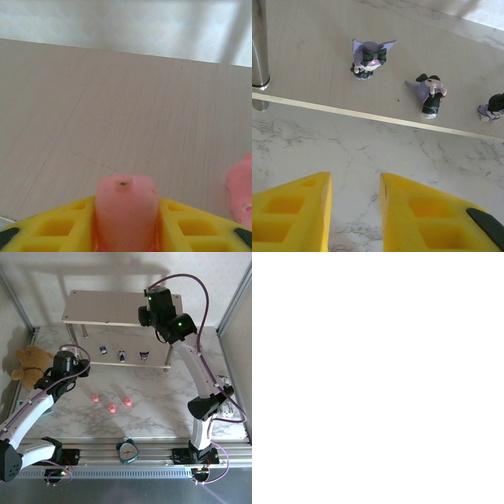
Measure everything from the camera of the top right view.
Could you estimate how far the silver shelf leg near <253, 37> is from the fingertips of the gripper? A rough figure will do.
0.15 m
